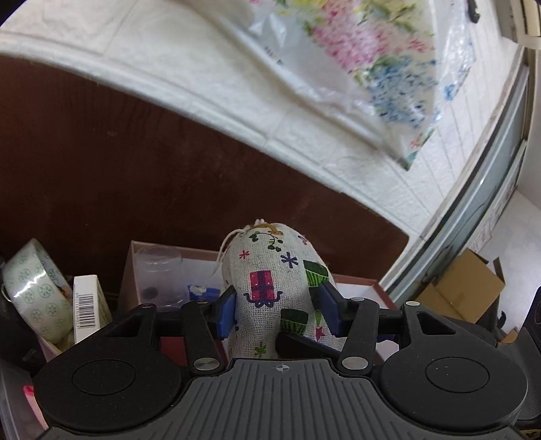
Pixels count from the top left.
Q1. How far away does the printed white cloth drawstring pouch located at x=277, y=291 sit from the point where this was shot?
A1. From the lens, the printed white cloth drawstring pouch located at x=277, y=291 is about 137 mm away.

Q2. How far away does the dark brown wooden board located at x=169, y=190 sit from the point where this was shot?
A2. From the lens, the dark brown wooden board located at x=169, y=190 is about 227 mm away.

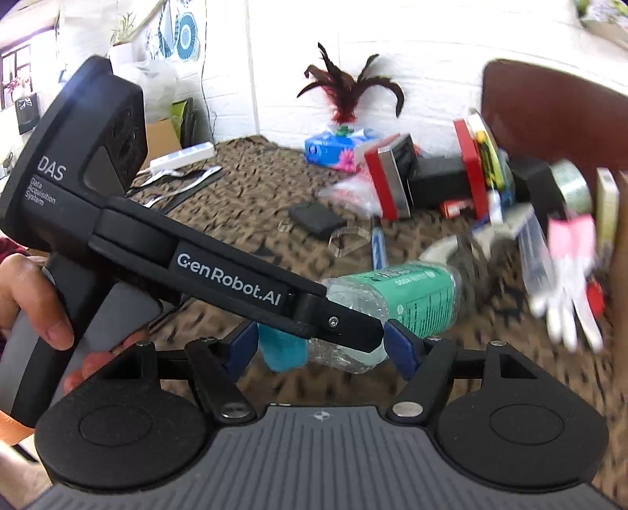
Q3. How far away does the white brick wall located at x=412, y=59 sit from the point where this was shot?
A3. From the lens, the white brick wall located at x=412, y=59 is about 449 mm away.

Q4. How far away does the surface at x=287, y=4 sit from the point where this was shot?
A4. From the lens, the surface at x=287, y=4 is about 540 mm away.

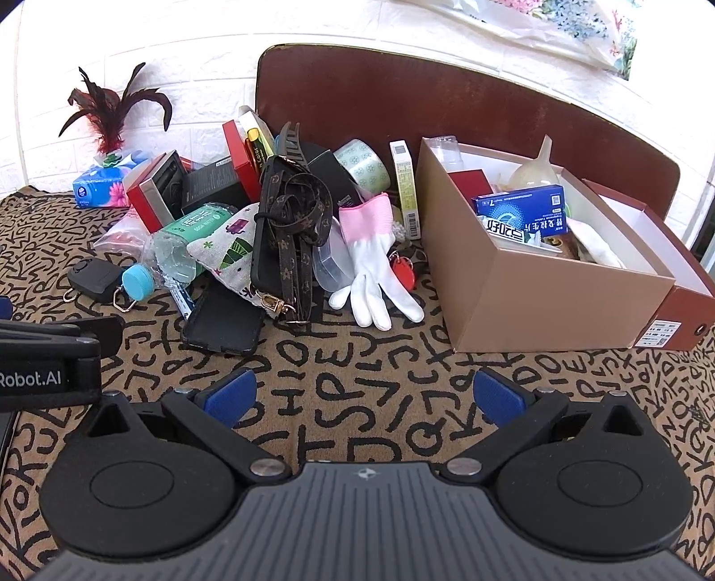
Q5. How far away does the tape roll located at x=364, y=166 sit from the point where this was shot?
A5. From the lens, the tape roll located at x=364, y=166 is about 430 mm away.

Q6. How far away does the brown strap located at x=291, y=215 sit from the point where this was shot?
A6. From the lens, the brown strap located at x=291, y=215 is about 307 mm away.

